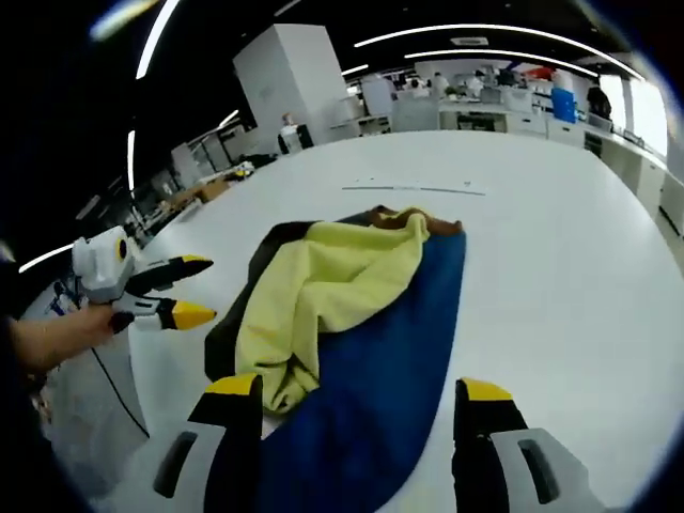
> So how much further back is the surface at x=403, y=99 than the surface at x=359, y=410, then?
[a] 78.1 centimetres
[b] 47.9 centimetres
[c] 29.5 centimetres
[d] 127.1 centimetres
[d]
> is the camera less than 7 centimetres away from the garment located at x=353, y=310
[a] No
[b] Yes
[a]
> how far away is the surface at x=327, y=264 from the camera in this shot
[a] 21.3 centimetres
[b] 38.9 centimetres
[a]
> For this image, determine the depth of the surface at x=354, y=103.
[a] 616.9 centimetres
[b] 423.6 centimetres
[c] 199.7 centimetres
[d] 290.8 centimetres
[c]
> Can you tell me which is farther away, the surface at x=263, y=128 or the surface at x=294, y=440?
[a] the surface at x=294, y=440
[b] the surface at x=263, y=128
[b]
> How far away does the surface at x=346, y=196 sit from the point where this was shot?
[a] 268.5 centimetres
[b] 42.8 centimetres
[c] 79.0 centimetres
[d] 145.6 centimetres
[b]
